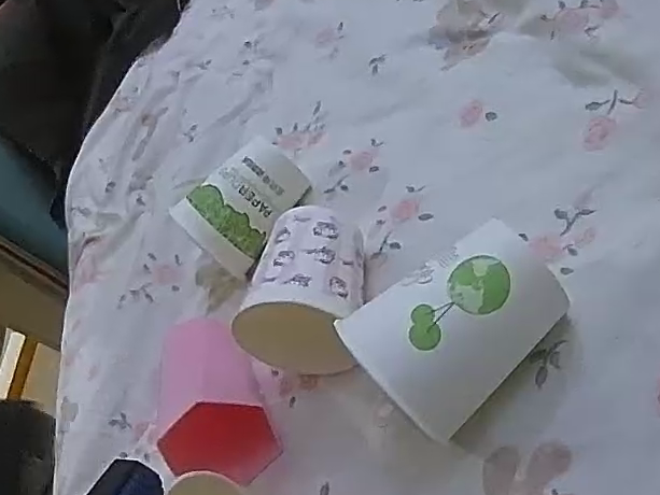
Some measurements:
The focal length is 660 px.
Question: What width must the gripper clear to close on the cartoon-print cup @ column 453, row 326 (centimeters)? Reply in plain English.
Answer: Width-wise, the cartoon-print cup @ column 453, row 326 comes in at 7.8 cm.

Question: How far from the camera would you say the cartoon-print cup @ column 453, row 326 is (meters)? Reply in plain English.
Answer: Looking through the camera, the cartoon-print cup @ column 453, row 326 is about 0.255 m away.

